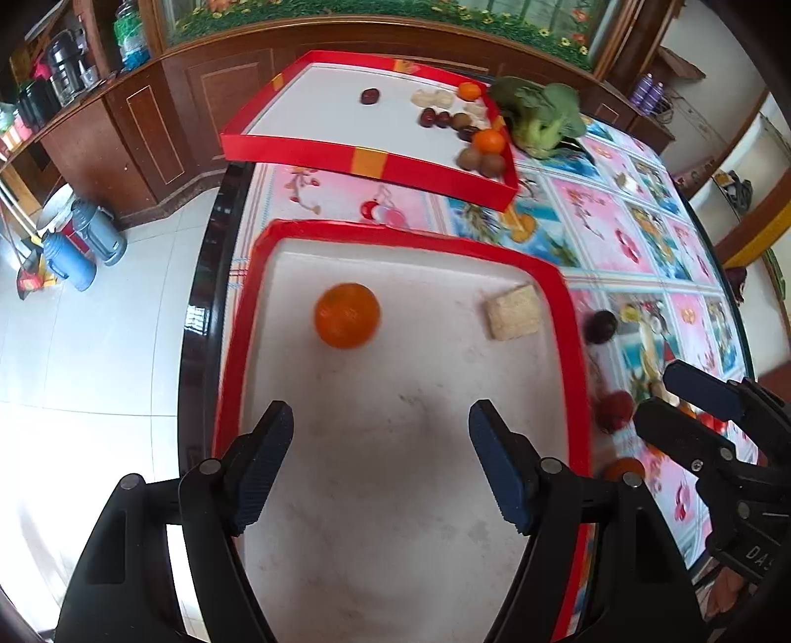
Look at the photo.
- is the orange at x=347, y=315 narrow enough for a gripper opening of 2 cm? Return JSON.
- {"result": false}
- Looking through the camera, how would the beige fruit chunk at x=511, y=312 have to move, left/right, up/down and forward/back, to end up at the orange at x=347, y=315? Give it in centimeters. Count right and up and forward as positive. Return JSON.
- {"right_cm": -9.3, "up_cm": -0.2, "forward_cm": -1.9}
